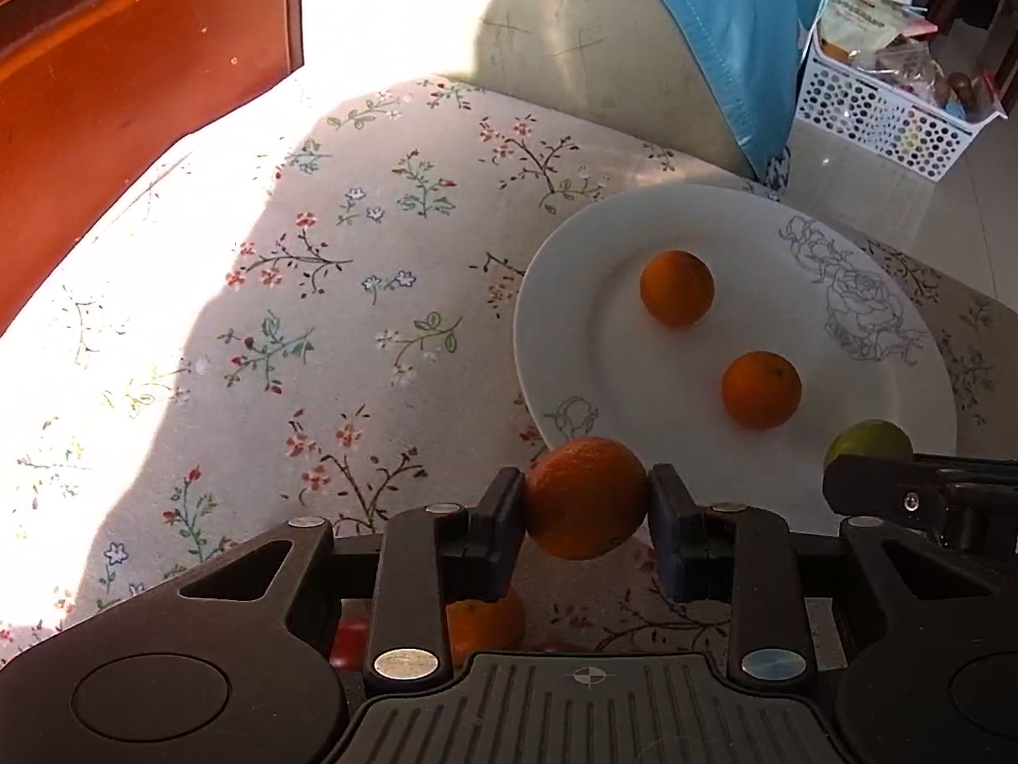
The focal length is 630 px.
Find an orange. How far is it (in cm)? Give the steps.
Pixel: (588, 491)
Edges: (585, 437), (585, 559)
Size in the image = 559 − 437 = 122 px
Physical size ≈ 2.9 cm
Depth = focal length × physical size ÷ size in the image = 630 × 2.9 ÷ 122 = 15.0 cm
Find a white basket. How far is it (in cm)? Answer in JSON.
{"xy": [849, 104], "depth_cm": 109.6}
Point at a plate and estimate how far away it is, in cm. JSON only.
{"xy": [597, 366], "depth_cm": 24.7}
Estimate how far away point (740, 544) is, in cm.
9.2
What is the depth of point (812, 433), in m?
0.249
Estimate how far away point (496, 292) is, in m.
0.271
